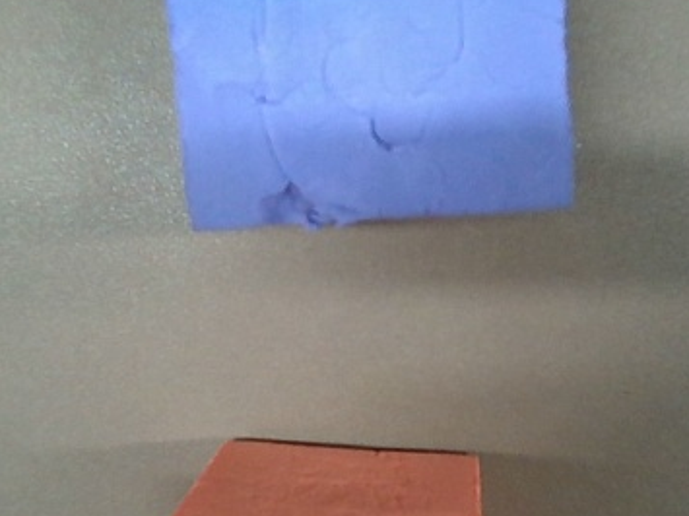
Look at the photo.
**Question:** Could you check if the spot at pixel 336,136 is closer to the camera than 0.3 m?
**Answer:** Yes

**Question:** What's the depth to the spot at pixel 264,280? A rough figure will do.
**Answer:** 0.18 m

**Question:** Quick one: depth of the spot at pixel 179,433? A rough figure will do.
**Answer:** 0.19 m

